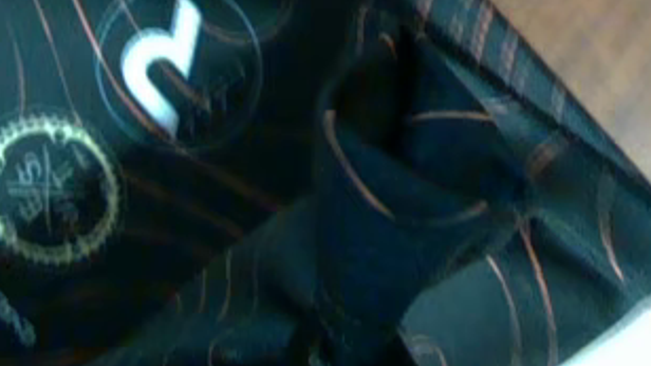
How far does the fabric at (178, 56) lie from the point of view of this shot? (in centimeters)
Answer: The depth is 17.8 centimeters.
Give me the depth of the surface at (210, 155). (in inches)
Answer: Somewhere near 7.2 inches.
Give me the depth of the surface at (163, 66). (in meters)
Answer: Depth: 0.179 meters.
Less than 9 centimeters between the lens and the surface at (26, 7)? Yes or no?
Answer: no
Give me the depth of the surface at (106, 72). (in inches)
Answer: The depth is 7.1 inches.
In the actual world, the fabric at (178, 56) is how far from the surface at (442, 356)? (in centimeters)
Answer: Close to 10.7 centimeters.
